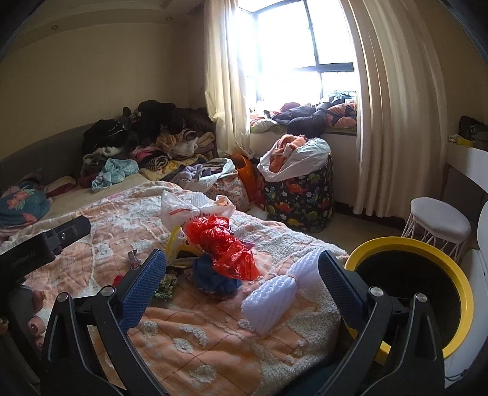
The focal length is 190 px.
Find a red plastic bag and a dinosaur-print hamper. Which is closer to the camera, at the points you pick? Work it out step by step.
Red plastic bag: at (232, 259), depth ≈ 23.4 cm
Dinosaur-print hamper: at (300, 202), depth ≈ 114.4 cm
Compare the depths: 23.4 < 114.4
Closer: red plastic bag
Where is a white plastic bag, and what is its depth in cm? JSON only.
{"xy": [177, 212], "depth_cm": 32.8}
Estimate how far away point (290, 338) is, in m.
0.175
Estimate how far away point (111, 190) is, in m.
0.918
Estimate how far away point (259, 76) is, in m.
2.233
